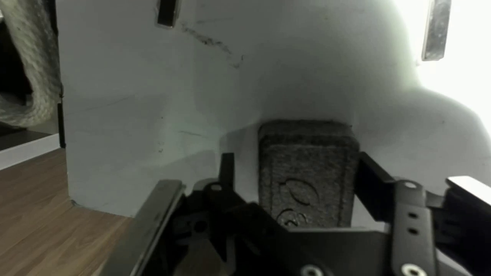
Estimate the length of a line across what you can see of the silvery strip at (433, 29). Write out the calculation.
Actual size ≈ 1.1 cm
Opposite edges: (425, 28), (447, 32)
Size in pixels = √((447 − 425)² + (32 − 28)²) = 22 px
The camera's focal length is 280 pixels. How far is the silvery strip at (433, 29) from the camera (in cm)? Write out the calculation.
Depth = focal length × actual size / size in pixels = 280 × 1.1 / 22 = 14.0 cm
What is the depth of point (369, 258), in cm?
8.4
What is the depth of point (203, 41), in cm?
15.9
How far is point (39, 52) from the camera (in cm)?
18.7
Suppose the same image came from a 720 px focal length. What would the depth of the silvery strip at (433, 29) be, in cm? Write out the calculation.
Depth = focal length × actual size / size in pixels = 720 × 1.1 / 22 = 36.0 cm
